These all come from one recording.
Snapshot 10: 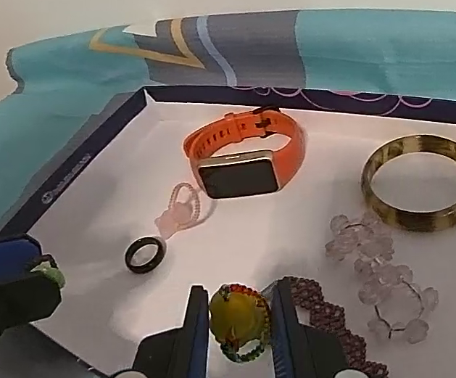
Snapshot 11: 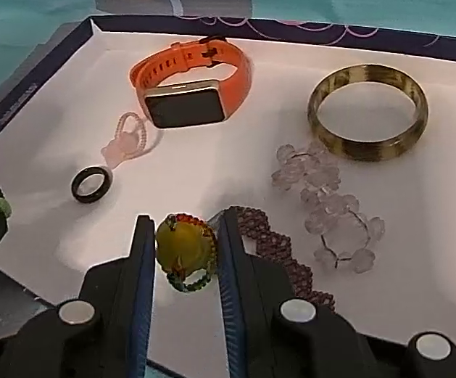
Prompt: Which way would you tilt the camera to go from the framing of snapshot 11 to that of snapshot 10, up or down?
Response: up

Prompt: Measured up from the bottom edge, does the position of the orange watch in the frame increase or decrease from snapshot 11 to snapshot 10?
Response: decrease

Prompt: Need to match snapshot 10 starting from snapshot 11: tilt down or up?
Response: up

